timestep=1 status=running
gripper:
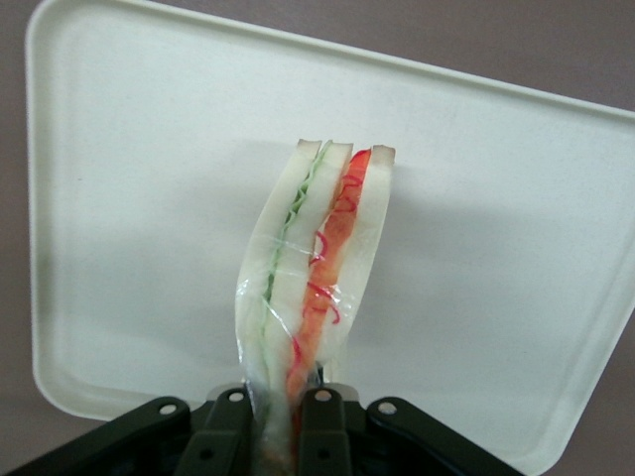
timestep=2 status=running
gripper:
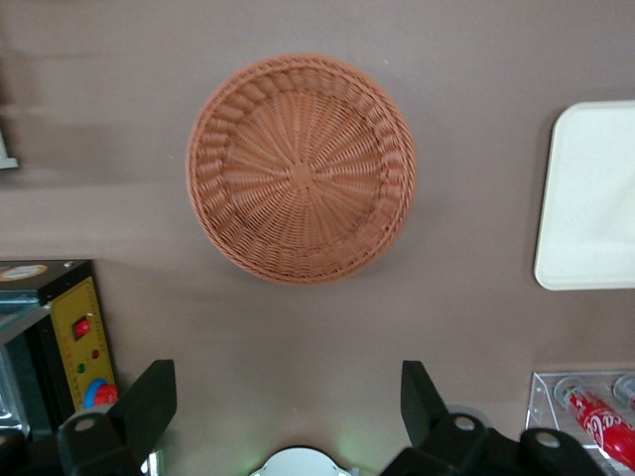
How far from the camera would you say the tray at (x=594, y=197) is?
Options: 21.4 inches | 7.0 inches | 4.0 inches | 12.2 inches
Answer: 21.4 inches
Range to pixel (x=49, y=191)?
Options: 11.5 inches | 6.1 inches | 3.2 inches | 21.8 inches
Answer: 21.8 inches
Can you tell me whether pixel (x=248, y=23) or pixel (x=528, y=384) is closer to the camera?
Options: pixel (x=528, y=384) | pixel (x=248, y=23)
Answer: pixel (x=248, y=23)
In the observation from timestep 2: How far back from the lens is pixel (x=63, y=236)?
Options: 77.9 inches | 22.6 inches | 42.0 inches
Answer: 22.6 inches
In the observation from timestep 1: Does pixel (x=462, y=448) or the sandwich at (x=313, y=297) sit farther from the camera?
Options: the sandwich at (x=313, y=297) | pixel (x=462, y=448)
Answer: the sandwich at (x=313, y=297)
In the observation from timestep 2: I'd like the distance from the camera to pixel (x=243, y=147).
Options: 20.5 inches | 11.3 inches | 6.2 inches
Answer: 20.5 inches
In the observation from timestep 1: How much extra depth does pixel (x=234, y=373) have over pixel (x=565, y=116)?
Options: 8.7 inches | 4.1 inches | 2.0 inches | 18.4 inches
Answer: 2.0 inches
